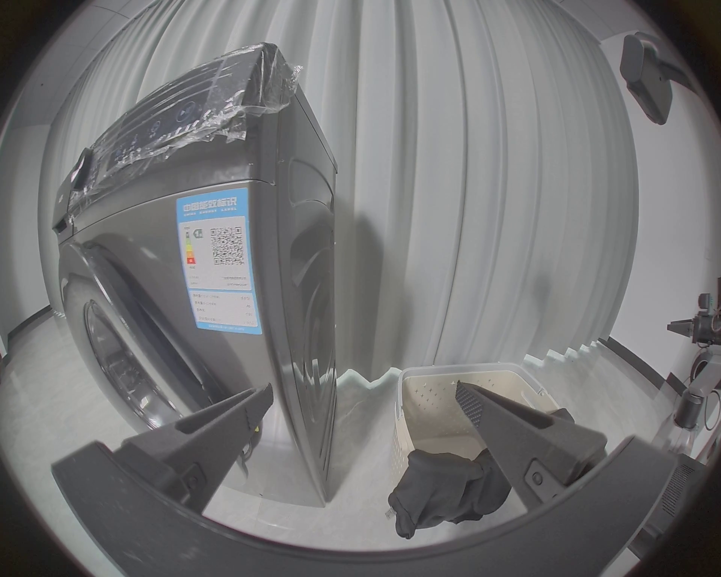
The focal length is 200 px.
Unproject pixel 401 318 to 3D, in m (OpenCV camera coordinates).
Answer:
(0.176, 0.128, 0.806)

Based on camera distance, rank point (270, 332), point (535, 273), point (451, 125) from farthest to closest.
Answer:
point (535, 273) → point (451, 125) → point (270, 332)

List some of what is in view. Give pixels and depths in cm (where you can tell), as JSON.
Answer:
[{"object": "blue-edged label", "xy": [218, 259], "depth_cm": 12.1}, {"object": "round door", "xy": [121, 353]}]

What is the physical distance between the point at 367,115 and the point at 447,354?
102.8cm

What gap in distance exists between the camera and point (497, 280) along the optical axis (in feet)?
2.44

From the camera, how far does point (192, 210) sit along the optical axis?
0.353ft

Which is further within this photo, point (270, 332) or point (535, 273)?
point (535, 273)

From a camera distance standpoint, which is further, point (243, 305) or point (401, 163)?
point (401, 163)

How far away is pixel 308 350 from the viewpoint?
253mm

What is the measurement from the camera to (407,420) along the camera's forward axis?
1.686ft

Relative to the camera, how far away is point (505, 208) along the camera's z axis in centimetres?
65.7

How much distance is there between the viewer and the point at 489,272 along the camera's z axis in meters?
0.66

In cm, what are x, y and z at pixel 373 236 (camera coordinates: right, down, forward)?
(4.5, -17.2, 64.2)

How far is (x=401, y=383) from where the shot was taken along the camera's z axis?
1.364 feet

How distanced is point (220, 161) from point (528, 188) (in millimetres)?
957

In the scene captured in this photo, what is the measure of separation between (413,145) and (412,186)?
147mm

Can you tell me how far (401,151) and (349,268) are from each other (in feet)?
1.44

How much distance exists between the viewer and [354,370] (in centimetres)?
87.4
